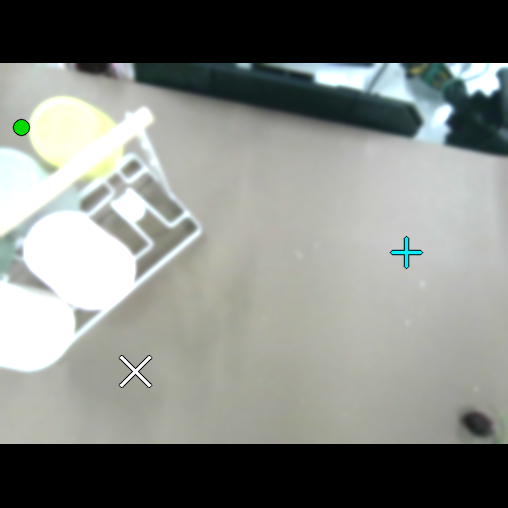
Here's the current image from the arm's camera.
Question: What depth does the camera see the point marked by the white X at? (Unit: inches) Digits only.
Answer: 16.8

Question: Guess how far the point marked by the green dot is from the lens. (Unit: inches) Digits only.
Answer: 18.4

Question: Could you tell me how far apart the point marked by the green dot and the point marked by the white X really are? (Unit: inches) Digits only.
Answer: 13.4

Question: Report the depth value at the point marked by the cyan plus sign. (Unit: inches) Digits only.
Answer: 19.0

